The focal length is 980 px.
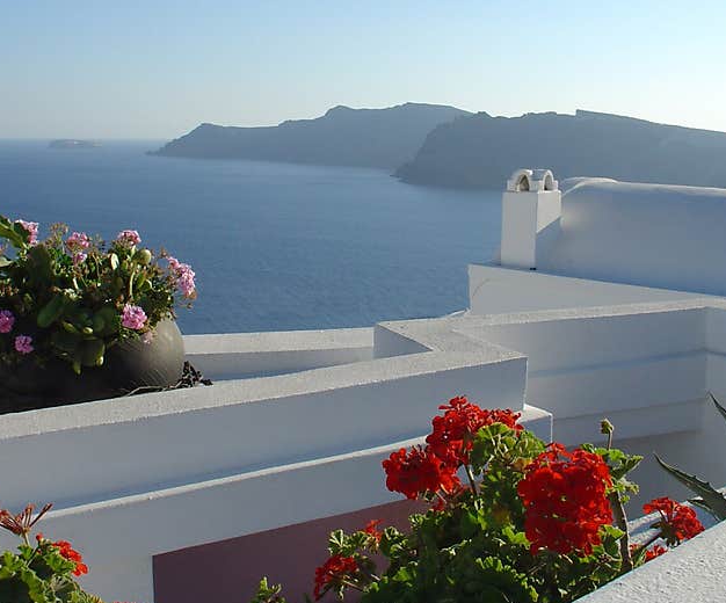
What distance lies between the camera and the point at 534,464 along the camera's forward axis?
2.20 meters

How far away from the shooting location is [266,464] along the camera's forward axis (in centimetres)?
319

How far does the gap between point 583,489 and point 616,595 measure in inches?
14.3

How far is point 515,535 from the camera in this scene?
7.02ft

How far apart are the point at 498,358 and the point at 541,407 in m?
0.77

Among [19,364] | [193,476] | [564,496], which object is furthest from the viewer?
[19,364]

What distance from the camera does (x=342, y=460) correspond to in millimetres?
3227

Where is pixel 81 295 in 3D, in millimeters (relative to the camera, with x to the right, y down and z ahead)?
(-1068, -24, 3724)

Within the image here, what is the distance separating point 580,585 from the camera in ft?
7.06

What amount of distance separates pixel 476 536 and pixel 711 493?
1.06m

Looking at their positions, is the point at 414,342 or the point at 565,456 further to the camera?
the point at 414,342

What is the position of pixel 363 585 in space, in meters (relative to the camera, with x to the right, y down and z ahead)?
(0.00, 0.68, 2.35)

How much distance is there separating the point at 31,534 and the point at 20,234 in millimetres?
1522

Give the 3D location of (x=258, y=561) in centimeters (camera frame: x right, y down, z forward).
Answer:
(-36, 88, 332)

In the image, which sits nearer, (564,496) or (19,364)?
(564,496)

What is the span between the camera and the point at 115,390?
372cm

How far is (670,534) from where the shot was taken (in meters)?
2.34

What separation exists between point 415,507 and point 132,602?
1070 millimetres

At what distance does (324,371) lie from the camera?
3470 millimetres

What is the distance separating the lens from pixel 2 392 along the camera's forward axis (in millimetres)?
3730

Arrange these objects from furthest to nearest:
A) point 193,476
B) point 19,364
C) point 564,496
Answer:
point 19,364, point 193,476, point 564,496

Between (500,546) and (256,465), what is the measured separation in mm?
1207

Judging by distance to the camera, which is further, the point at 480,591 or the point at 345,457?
the point at 345,457
